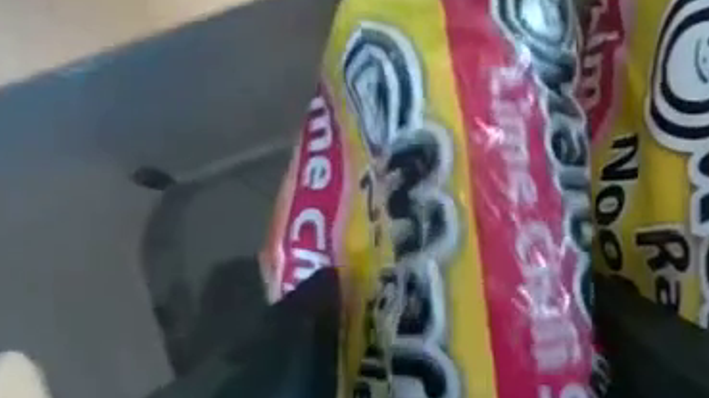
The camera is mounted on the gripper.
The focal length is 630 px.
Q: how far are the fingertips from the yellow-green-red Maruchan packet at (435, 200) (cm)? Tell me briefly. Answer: The yellow-green-red Maruchan packet at (435, 200) is 3.8 centimetres away.
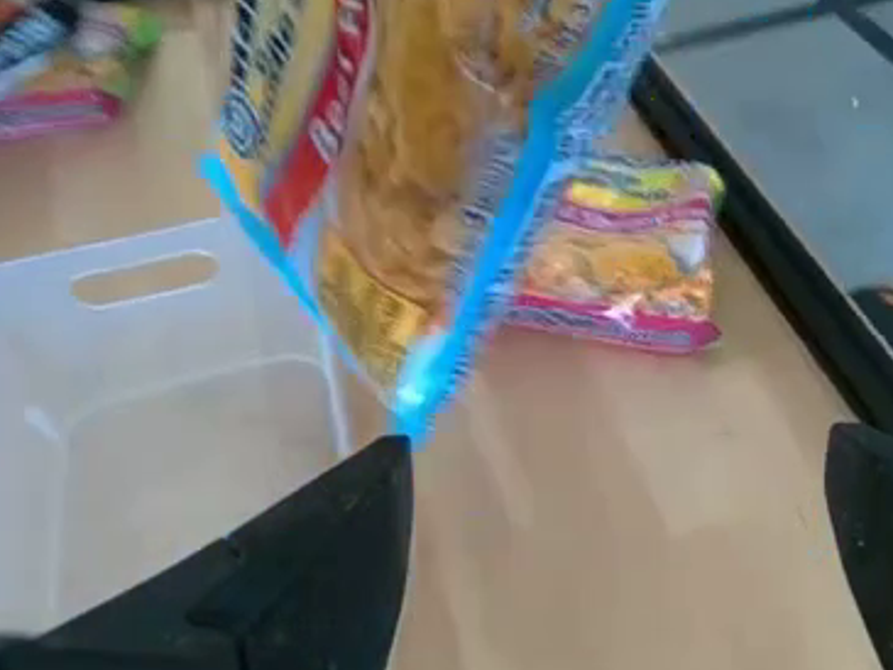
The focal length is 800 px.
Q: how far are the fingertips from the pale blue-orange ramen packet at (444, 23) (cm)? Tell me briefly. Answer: The pale blue-orange ramen packet is 8.3 centimetres away.
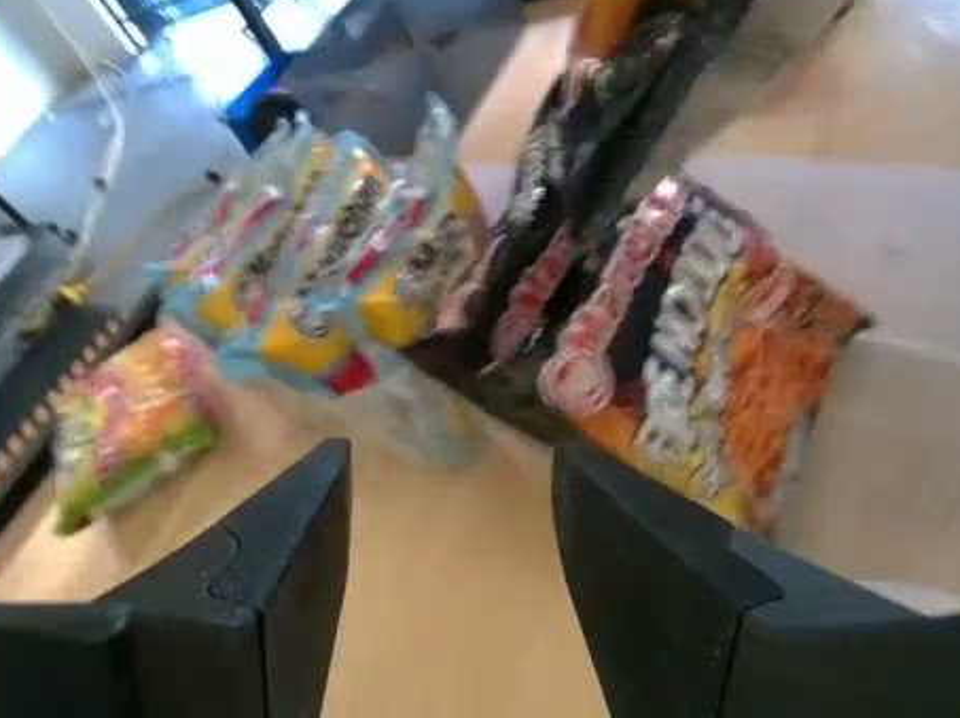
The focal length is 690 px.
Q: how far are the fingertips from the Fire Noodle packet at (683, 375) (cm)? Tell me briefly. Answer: The Fire Noodle packet at (683, 375) is 15.1 centimetres away.
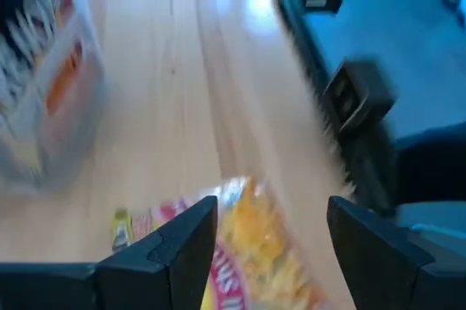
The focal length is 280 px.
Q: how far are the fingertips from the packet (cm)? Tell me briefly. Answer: The packet is 8.4 centimetres away.
